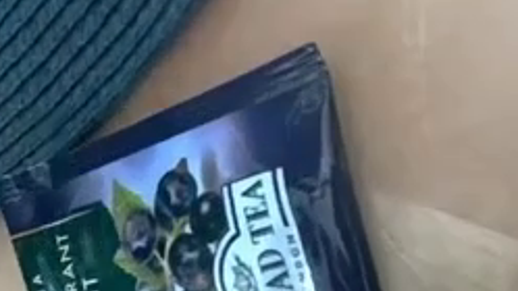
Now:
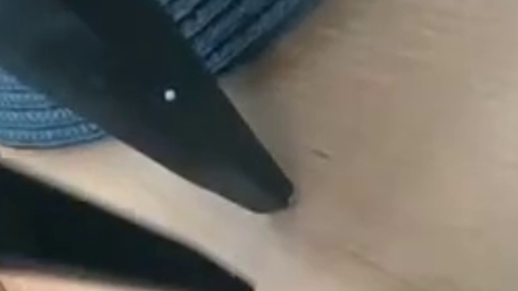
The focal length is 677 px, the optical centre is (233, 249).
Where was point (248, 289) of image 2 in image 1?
moved
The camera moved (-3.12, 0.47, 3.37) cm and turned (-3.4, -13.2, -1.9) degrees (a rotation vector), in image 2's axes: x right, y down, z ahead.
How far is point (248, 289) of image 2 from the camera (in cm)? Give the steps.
Same point in image 1: it moved, so can't triangulate
Depth by eye ≈ 12.3 cm
